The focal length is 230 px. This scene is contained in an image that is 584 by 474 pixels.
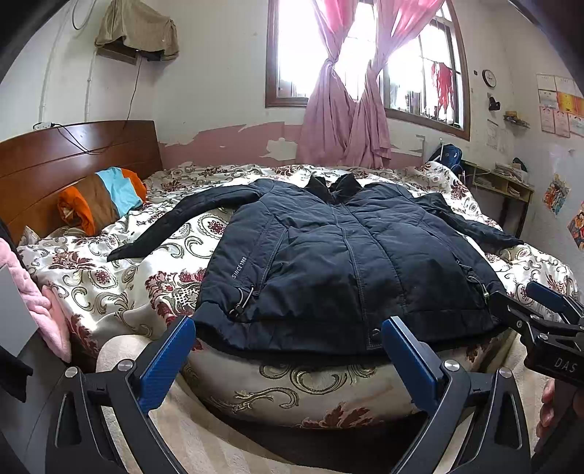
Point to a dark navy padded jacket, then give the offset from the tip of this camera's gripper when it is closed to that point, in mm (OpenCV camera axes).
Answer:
[329,263], offset (55, -23, 171)

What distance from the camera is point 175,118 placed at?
1.341m

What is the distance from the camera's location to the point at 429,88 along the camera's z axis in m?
1.229

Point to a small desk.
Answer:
(504, 186)

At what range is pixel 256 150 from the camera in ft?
4.939

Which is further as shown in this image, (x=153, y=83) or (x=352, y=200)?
(x=153, y=83)

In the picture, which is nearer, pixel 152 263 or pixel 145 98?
pixel 152 263

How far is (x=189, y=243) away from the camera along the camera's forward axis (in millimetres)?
396

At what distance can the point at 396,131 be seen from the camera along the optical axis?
1.397m

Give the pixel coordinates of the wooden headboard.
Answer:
(55, 168)

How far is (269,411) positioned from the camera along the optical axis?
0.232 metres

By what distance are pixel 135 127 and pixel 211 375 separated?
1.582 meters

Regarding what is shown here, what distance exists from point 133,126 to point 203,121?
54.0 centimetres

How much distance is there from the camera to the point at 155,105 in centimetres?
125.5

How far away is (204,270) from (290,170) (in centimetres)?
104.0

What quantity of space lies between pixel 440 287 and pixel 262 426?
1.022ft

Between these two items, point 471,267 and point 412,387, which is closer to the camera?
point 412,387

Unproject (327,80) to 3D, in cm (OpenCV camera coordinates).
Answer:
(27.2, -122.3, 121.5)

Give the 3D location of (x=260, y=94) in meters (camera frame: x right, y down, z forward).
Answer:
(-0.196, -1.138, 1.308)

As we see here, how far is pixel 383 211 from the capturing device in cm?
52.8
